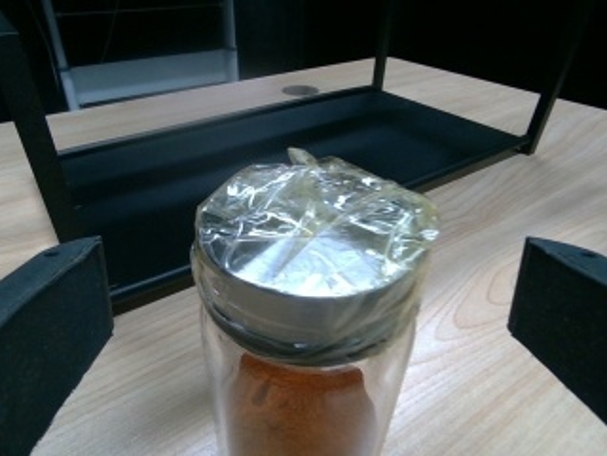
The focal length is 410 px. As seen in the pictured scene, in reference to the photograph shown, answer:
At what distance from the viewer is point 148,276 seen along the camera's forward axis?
24.0cm

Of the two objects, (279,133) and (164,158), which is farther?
(279,133)

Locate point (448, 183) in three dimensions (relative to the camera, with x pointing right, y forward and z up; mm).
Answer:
(132, 393, 41)

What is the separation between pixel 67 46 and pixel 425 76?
1.530 metres

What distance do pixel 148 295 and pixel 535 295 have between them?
0.210 m

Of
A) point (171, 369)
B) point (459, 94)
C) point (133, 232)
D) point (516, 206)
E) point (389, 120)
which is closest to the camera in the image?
point (171, 369)

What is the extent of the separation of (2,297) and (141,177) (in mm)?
295

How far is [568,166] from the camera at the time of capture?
43.8 centimetres

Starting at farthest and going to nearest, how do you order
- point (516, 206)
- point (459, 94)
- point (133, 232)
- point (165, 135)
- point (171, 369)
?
point (459, 94) → point (165, 135) → point (516, 206) → point (133, 232) → point (171, 369)

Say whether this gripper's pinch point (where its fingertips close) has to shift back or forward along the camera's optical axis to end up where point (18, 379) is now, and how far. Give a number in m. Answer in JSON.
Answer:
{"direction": "back", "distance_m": 0.056}

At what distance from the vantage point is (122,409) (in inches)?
7.09

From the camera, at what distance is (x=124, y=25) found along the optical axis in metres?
1.688

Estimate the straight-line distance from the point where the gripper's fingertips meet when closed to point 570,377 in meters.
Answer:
0.064

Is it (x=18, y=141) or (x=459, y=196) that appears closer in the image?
(x=459, y=196)

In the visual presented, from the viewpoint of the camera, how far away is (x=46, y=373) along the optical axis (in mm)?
65

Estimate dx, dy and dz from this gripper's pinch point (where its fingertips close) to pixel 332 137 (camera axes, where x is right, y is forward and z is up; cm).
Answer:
(3.0, 31.7, 10.1)

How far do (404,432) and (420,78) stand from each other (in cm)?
66.2

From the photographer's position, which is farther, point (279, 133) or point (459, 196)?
point (279, 133)

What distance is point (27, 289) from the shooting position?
6.3 cm

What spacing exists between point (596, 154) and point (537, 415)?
1.234ft

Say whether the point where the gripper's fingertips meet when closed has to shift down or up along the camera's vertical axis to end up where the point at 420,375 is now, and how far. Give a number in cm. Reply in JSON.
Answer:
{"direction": "down", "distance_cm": 6.5}

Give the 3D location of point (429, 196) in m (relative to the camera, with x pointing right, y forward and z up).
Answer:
(0.108, 0.369, 0.027)

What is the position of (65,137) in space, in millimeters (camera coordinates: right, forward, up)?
(-272, 446, 103)

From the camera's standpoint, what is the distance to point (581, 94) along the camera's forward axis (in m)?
1.091

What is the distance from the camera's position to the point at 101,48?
5.508 ft

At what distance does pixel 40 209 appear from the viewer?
1.029 feet

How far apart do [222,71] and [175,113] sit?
61.37 inches
